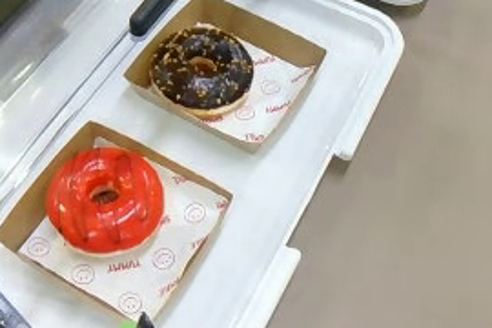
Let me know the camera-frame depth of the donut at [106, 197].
50.4 centimetres
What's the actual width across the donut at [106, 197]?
9.3 centimetres
